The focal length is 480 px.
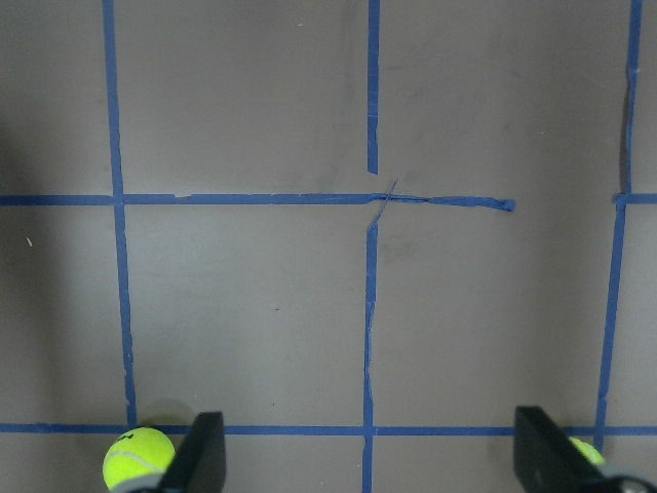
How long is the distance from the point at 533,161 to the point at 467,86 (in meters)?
0.09

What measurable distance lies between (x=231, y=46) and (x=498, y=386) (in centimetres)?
41.7

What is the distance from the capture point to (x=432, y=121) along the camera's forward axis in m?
0.44

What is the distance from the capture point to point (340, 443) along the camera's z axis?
1.617 ft

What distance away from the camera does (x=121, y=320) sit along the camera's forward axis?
0.47 meters

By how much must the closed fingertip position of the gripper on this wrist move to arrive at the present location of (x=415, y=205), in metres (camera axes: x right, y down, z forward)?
(0.069, -0.098, 0.294)

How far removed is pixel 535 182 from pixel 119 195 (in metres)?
0.40

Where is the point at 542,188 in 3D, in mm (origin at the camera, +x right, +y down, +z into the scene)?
(201, -56, 451)

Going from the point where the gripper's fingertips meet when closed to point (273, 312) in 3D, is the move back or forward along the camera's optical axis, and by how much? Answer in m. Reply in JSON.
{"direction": "forward", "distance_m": 0.311}

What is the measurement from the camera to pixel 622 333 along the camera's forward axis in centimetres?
47.2

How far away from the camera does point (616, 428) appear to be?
48.8 centimetres

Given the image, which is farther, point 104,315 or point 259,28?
point 104,315

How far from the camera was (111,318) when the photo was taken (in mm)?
473

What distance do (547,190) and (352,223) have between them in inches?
7.36

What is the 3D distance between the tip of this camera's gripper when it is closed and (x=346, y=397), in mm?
338

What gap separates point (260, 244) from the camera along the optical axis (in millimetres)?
461

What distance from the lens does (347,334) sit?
1.556ft

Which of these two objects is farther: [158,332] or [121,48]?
[158,332]

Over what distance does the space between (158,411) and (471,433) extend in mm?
322

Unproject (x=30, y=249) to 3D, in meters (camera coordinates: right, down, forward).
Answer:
(-0.292, 0.001, 0.463)

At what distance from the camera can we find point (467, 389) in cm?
48.2

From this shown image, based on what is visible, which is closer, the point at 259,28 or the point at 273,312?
the point at 259,28

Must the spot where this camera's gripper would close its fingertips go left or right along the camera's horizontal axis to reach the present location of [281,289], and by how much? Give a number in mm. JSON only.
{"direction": "left", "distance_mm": 59}

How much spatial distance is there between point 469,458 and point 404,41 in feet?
1.37

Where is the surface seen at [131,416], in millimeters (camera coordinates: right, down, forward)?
(-203, 173, 489)
